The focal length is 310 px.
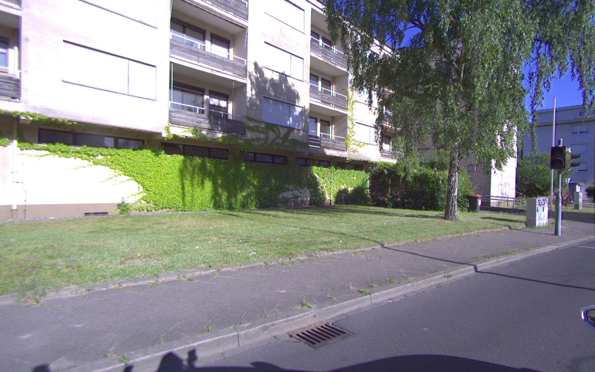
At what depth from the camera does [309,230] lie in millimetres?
8762

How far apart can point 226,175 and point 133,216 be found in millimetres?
5639

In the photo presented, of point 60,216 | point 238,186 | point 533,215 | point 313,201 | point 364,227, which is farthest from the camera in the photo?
point 313,201

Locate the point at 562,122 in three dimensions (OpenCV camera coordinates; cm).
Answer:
(4147, -996, 4817)

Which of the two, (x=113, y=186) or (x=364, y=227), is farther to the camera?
(x=113, y=186)

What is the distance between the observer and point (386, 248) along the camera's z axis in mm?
7197

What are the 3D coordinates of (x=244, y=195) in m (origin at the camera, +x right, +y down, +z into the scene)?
(-3.08, 0.39, 16.88)

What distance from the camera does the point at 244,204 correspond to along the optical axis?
661 inches

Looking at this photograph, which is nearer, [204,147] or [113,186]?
[113,186]

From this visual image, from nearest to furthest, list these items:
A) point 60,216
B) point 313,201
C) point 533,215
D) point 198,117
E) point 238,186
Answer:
point 60,216, point 533,215, point 198,117, point 238,186, point 313,201

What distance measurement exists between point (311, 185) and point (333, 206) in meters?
2.98

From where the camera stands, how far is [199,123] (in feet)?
45.1

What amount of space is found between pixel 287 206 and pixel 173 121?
7742 millimetres

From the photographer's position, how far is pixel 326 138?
19.9 metres

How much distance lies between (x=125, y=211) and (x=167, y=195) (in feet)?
5.96

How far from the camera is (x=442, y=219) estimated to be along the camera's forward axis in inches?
470

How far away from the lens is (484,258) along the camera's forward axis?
663 centimetres

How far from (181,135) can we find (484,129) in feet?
39.5

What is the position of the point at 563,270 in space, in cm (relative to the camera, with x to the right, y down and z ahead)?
(514, 153, 596)

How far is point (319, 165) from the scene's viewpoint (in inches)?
845

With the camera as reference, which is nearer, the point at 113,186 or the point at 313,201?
the point at 113,186

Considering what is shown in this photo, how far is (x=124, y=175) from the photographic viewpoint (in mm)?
12755

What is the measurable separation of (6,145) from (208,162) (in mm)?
7302
